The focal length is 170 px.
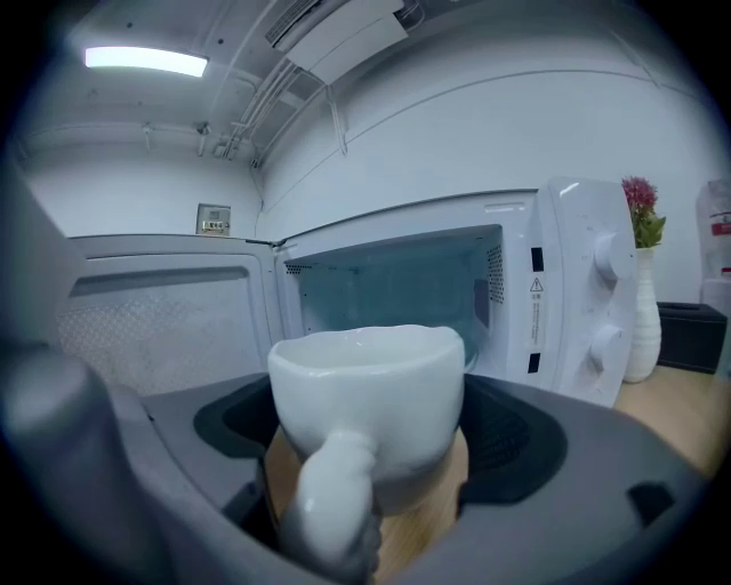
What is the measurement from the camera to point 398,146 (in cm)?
97.2

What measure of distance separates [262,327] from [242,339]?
32 millimetres

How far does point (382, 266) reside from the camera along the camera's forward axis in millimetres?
453

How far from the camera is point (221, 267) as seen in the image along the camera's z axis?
0.566ft

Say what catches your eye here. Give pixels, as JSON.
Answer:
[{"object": "small warning-triangle label", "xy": [538, 285]}]

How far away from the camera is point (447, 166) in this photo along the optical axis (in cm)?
81.1

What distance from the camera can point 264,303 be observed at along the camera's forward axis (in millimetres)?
222

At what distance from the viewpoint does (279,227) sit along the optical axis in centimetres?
199.0

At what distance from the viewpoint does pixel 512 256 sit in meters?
0.136

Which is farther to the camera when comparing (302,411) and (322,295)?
(322,295)

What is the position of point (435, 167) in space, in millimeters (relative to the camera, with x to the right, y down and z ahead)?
(393, -736, 851)

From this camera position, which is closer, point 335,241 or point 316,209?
point 335,241

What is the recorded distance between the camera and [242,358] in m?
0.198

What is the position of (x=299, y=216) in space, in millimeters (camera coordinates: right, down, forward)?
(-740, -816, 1700)

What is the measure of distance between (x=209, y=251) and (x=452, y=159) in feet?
3.793

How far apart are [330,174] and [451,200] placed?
1.635 metres

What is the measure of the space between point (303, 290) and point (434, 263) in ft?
0.981

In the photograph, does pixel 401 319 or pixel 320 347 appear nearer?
pixel 320 347
